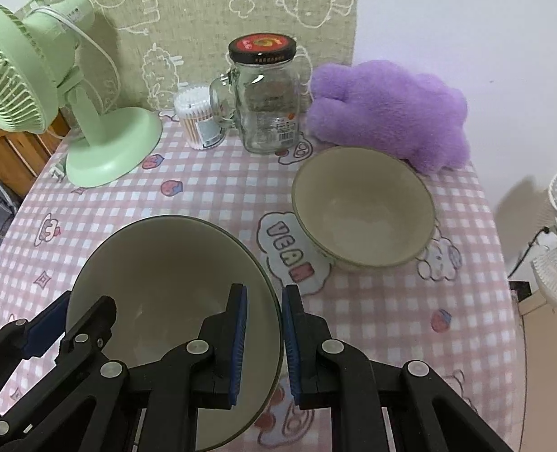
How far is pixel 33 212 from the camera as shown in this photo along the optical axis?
308mm

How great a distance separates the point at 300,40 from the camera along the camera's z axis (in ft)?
1.021

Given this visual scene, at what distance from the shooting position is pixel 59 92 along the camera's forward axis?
0.793 ft

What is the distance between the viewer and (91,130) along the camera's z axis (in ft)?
1.078

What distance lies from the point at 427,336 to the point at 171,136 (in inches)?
16.32

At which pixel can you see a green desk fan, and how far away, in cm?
(52, 94), 19.1 cm

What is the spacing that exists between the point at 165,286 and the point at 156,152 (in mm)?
275

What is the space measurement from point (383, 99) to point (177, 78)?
0.305 metres

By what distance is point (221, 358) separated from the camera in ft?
0.235

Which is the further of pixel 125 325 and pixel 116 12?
pixel 116 12

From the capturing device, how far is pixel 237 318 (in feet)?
0.294

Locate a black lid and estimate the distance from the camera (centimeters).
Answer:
(263,52), 23.4 centimeters

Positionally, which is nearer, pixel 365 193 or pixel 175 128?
pixel 365 193

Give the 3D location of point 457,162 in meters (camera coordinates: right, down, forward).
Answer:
(0.240, -0.084, 0.311)

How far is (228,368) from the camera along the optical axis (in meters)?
0.069

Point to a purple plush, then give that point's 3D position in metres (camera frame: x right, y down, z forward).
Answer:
[396,112], at (0.139, -0.131, 0.286)

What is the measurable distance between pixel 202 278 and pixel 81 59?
1.509ft

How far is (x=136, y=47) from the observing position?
319mm

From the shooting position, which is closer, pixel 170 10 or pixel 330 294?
pixel 330 294

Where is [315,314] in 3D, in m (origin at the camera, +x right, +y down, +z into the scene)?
(0.034, 0.080, 0.242)
